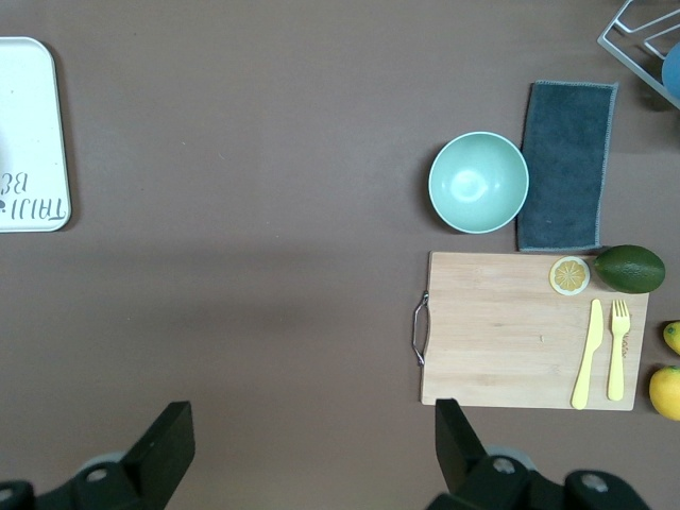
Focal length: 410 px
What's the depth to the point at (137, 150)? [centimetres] 58.5 cm.
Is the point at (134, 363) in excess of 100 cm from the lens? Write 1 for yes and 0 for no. 0
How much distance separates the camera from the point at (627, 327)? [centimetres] 60.4 cm.
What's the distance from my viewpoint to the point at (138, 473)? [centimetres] 11.2 cm.
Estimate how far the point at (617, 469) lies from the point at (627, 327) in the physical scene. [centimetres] 23.7 cm.
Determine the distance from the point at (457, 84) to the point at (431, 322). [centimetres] 34.1 cm.
